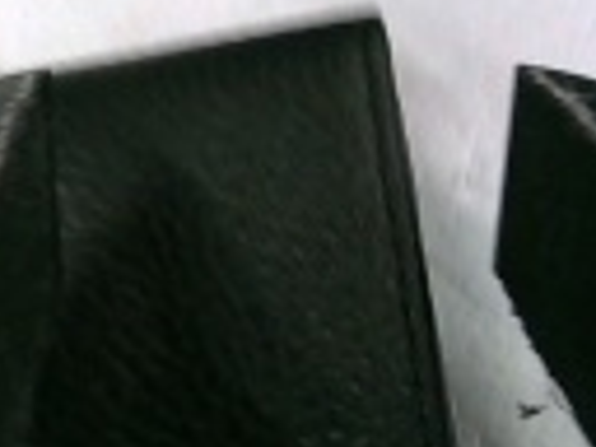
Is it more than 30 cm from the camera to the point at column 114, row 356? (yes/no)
no
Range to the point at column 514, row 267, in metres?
about 0.105 m
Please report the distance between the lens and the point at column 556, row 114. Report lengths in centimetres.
about 9.4 cm
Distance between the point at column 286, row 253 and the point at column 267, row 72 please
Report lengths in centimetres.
about 2.2 cm
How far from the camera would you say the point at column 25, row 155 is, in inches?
about 3.5 in
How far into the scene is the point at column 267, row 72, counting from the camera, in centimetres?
about 11.4 cm
